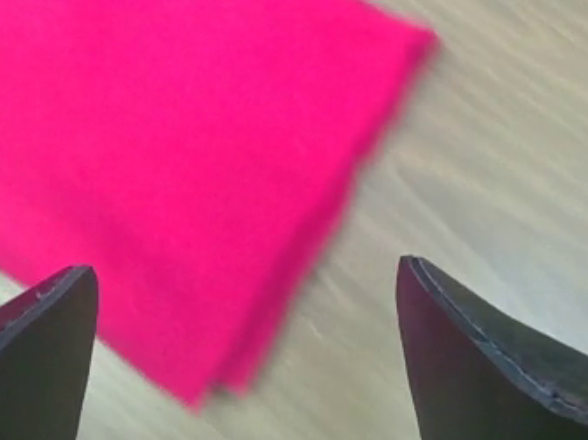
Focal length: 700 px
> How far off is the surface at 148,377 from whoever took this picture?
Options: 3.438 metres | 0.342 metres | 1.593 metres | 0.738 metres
0.342 metres
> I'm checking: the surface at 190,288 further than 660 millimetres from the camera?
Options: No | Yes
No
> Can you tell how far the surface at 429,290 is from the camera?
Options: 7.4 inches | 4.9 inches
4.9 inches
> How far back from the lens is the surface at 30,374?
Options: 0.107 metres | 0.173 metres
0.107 metres
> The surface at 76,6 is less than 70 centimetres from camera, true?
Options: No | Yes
Yes
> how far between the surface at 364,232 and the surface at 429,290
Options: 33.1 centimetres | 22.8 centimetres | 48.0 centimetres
22.8 centimetres
